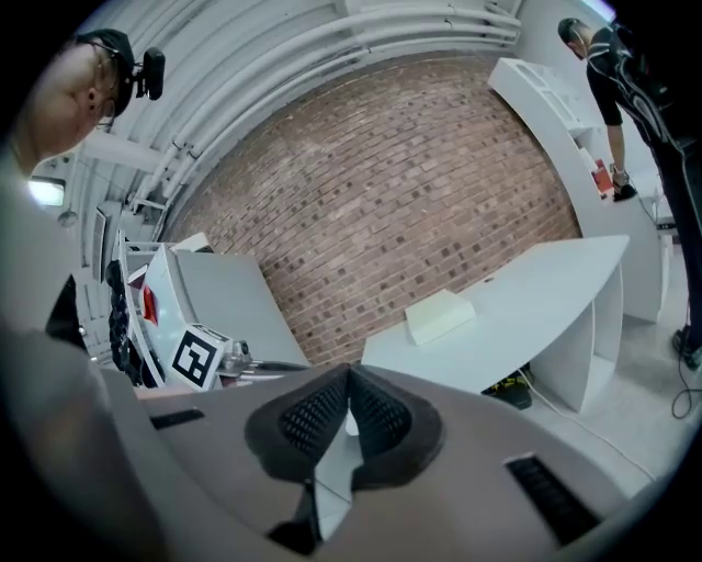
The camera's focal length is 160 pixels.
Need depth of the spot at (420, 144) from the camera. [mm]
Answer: 758 millimetres
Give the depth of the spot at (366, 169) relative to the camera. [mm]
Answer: 825 millimetres
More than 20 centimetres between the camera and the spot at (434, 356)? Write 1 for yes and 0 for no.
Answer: 1
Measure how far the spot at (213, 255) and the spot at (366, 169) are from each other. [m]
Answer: 0.909 metres
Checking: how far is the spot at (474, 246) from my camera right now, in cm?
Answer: 77.5 centimetres
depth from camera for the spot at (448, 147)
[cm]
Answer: 73.3 centimetres
